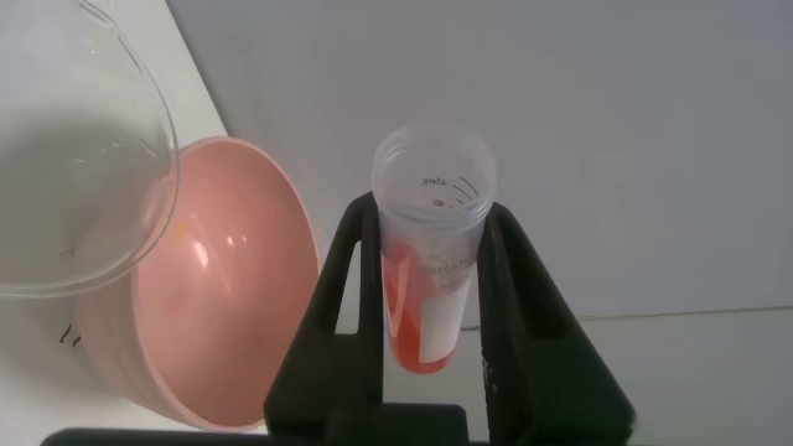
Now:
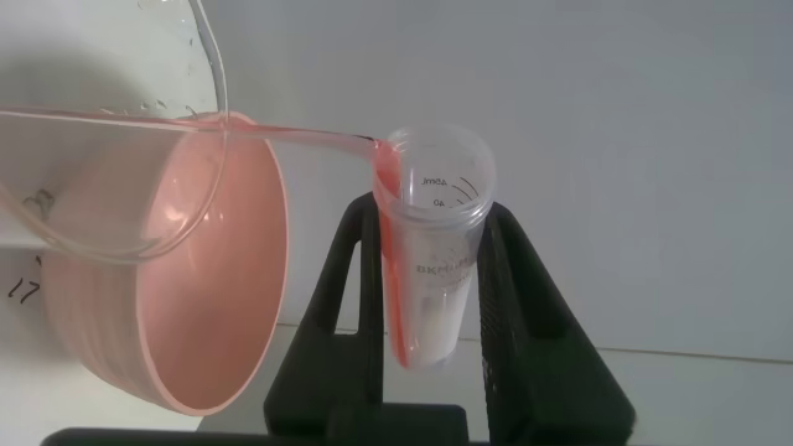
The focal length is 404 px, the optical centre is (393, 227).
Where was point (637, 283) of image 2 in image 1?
[719, 231]
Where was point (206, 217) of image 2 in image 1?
[232, 243]
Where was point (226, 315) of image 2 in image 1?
[267, 333]
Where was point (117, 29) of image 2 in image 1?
[122, 89]
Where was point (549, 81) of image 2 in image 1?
[552, 28]
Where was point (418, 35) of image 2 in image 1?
[400, 19]
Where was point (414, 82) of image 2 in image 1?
[409, 68]
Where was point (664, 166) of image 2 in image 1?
[718, 88]
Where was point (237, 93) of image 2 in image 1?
[249, 122]
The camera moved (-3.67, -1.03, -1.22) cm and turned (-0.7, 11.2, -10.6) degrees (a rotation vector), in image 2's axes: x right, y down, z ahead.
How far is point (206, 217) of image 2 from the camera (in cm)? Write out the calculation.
Match in image 1: (232, 243)
Lens distortion: small
Without the rotation = (232, 243) rotated by (0.7, -11.2, 10.6) degrees = (132, 199)
Parallax in x = 132 - 206 = -74 px
Pixels from centre = 132 - 393 = -261 px
Depth = (focal length · move right - pixels from centre · move ahead) / parallax = (404 · (-3.67) - (-261) · (-1.22)) / (-74) = (-1482.68 - 318.42) / (-74) = -1801.1 / (-74) = 24.3 cm
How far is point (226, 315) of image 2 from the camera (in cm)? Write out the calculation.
Match in image 1: (267, 333)
Lens distortion: small
Without the rotation = (267, 333) rotated by (0.7, -11.2, 10.6) degrees = (155, 302)
Parallax in x = 155 - 226 = -71 px
Pixels from centre = 155 - 393 = -238 px
Depth = (focal length · move right - pixels from centre · move ahead) / parallax = (404 · (-3.67) - (-238) · (-1.22)) / (-71) = (-1482.68 - 290.36) / (-71) = -1773.04 / (-71) = 25.0 cm
